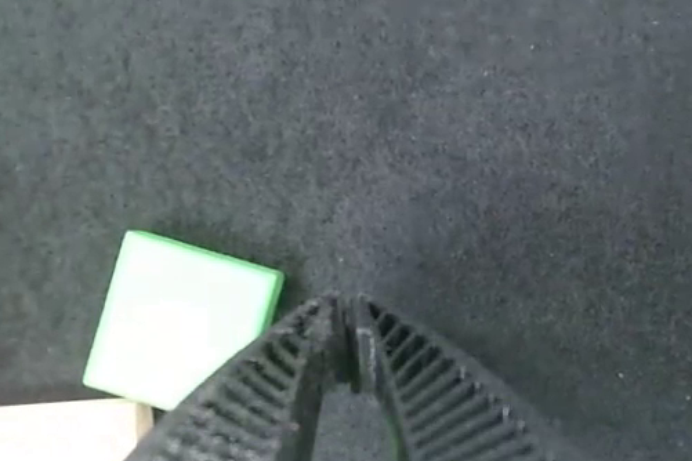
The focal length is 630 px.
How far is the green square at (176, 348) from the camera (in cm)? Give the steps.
Physical size ~ 3.5 cm
Edge pixels: (159, 407), (206, 250)
Size in pixels = sqrt((206 - 159)**2 + (407 - 250)**2) = 164 px
Distance from the camera = focal length * physical size / size in pixels = 630 * 3.5 / 164 = 13.4 cm
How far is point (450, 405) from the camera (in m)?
0.10
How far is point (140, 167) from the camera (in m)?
0.15
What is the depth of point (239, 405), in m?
0.10
